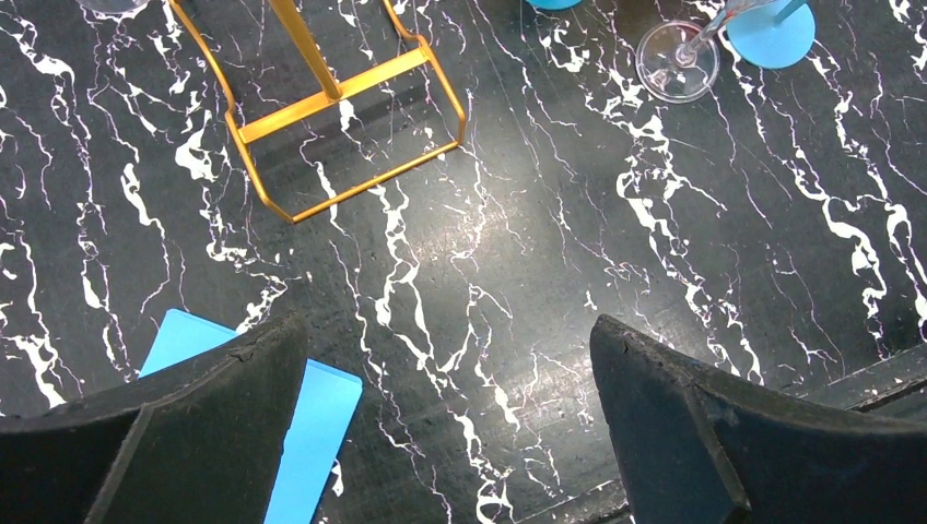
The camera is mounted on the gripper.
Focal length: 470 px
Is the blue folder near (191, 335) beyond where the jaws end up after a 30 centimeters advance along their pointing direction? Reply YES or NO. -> NO
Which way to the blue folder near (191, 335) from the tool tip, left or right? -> left
